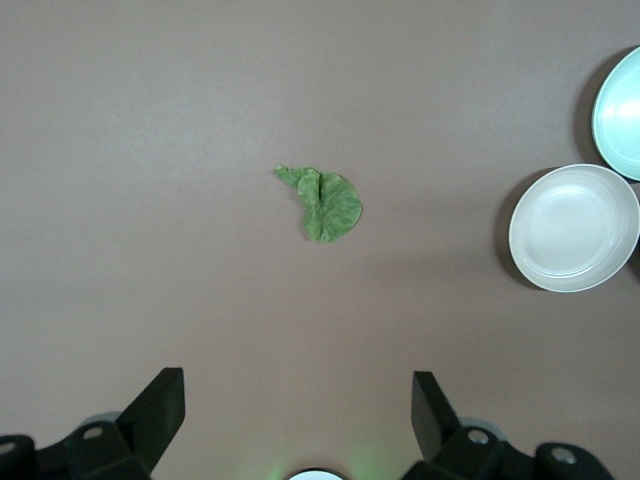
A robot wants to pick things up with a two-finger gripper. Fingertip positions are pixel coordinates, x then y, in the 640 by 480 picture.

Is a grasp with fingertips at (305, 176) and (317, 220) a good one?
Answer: No

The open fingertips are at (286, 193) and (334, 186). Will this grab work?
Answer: Yes

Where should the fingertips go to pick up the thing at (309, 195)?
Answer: [[289, 203], [333, 193]]

